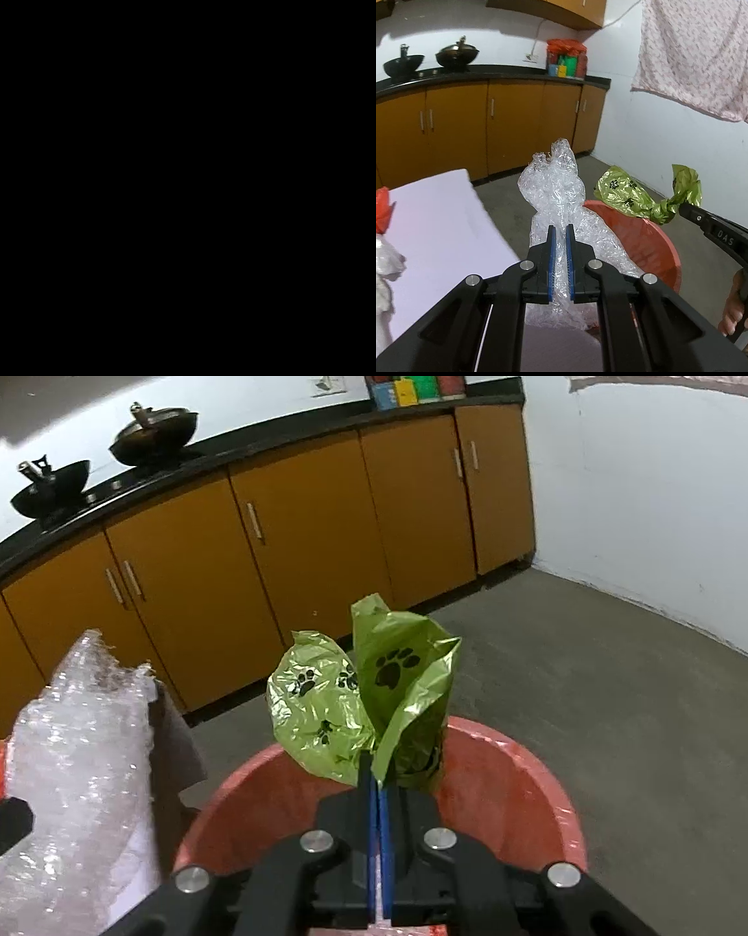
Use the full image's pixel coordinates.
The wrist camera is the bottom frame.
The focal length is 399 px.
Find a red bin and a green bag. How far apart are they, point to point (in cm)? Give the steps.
Red bin: pixel (565, 829), depth ≈ 20.6 cm
Green bag: pixel (371, 696), depth ≈ 12.2 cm
Difference in the image plane ≈ 14.6 cm
Depth difference = 20.6 - 12.2 = 8.4 cm
Distance = √(difference in the image plane² + depth difference²) = √(14.6² + 8.4²) = 16.8 cm
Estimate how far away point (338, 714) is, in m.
0.192
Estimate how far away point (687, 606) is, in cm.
103.1
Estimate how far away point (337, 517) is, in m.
1.138
